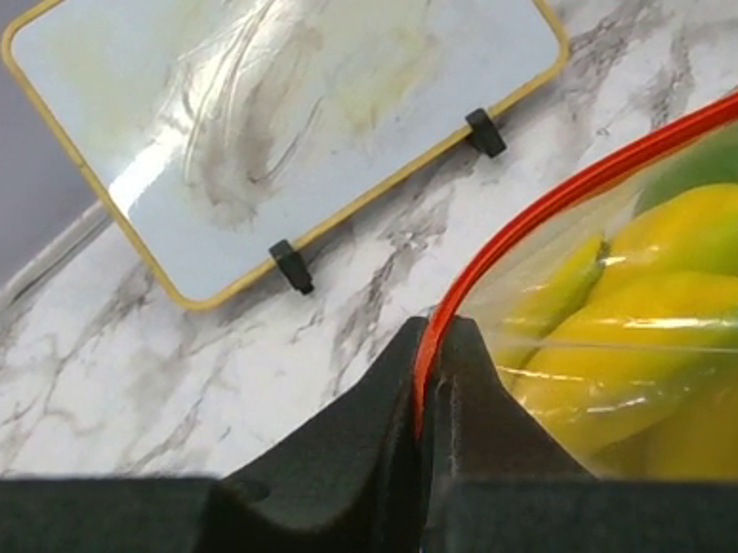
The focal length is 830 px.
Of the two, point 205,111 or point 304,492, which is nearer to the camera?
point 304,492

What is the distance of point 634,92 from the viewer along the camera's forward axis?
0.513 metres

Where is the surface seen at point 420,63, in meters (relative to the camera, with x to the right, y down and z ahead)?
(0.033, -0.135, 0.517)

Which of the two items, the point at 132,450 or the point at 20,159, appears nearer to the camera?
the point at 132,450

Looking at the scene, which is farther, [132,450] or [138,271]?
[138,271]

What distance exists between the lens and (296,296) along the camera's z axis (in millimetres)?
538

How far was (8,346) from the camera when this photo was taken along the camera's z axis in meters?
0.628

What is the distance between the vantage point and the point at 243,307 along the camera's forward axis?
1.811ft

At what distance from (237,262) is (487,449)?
0.451 meters

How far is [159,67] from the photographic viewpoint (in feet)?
1.709

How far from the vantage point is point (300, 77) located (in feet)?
1.705

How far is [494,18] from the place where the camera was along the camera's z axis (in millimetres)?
513

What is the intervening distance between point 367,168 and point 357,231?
1.81 inches

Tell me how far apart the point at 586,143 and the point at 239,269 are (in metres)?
0.231

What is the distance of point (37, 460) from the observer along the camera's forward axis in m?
0.555

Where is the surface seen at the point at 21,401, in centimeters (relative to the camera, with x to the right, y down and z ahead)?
(-23.0, 8.3, 59.1)

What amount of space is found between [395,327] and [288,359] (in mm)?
70

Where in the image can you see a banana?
[697, 317]
